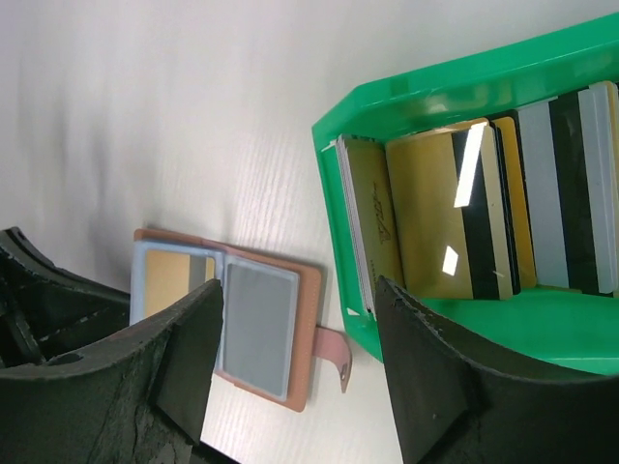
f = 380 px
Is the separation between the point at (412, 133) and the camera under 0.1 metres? no
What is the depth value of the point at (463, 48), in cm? 20.0 centimetres
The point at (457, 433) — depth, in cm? 7.2 centimetres
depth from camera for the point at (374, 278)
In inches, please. 7.3 inches
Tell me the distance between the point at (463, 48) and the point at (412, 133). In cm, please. 5.2 centimetres
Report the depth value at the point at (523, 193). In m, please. 0.183 metres
